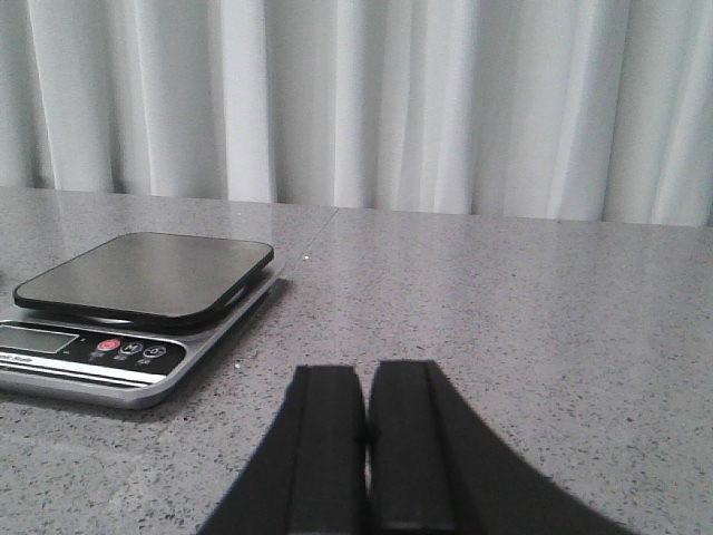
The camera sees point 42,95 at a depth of 28.9 inches.
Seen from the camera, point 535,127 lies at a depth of 26.7 inches.
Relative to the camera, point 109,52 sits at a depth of 29.1 inches.
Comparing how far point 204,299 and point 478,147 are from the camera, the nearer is point 204,299.
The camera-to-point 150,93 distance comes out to 28.1 inches.
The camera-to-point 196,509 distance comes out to 9.1 inches.
